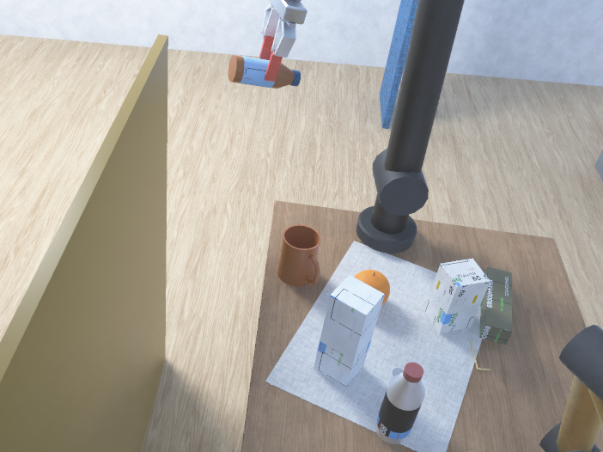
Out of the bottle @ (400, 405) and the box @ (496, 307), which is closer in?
the bottle
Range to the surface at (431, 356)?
129 cm
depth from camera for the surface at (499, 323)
133 cm
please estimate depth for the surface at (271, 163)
285 cm
